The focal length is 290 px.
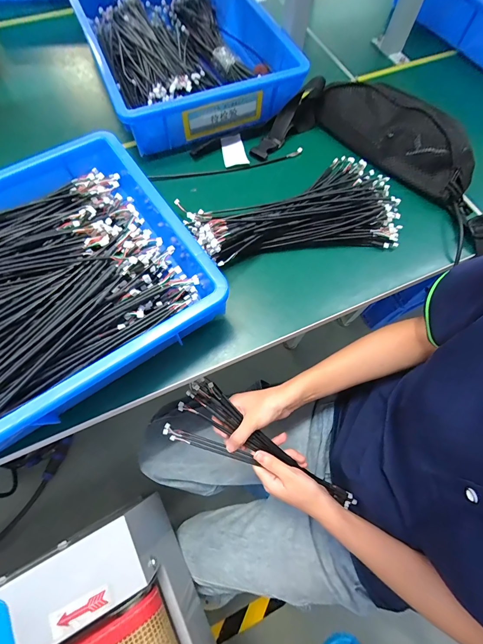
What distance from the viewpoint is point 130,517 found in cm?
40.0

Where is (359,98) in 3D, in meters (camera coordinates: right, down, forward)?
(0.181, -0.344, 0.452)

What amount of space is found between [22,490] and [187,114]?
3.522 ft

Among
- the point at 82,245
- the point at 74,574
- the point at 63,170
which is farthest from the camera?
the point at 74,574

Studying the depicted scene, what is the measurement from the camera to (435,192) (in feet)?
1.41

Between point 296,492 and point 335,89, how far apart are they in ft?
1.95

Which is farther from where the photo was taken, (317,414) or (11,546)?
(11,546)

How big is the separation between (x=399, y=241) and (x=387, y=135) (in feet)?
0.59

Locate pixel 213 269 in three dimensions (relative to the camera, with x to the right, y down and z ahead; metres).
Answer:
(-0.028, -0.054, 0.304)

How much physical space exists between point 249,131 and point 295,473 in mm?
519

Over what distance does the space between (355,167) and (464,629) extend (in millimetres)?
580

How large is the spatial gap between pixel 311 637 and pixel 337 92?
1.32 meters

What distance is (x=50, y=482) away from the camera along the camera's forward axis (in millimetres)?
899

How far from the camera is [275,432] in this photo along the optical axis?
0.49 metres

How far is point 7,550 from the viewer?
81.9 cm

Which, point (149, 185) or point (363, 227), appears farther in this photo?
point (363, 227)

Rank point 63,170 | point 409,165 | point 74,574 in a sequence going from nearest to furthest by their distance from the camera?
point 63,170 → point 409,165 → point 74,574

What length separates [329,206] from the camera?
1.322 ft

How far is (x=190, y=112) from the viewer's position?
43.4cm

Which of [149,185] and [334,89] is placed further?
[334,89]

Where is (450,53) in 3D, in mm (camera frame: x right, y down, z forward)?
(420, -539, 592)

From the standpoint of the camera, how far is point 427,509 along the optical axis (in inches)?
12.49

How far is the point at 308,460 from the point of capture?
49.8 cm
